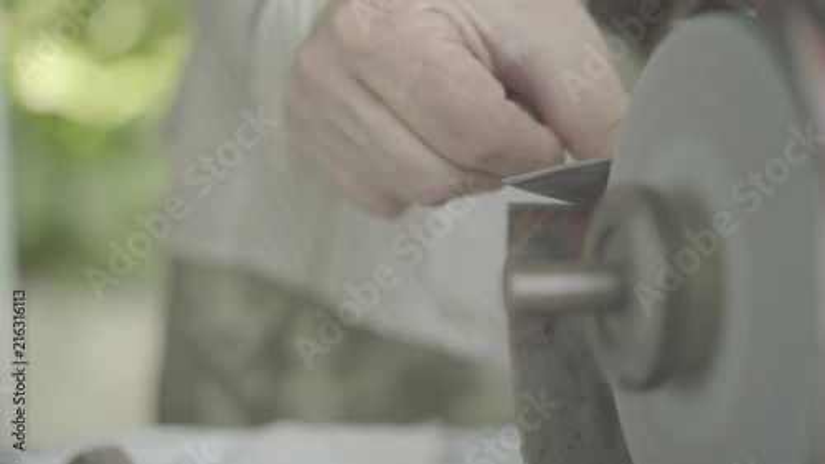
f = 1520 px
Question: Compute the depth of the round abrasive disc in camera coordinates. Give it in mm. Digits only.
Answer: 554

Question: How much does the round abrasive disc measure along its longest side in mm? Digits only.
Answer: 166

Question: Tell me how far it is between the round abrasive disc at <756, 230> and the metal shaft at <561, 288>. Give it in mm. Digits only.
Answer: 91

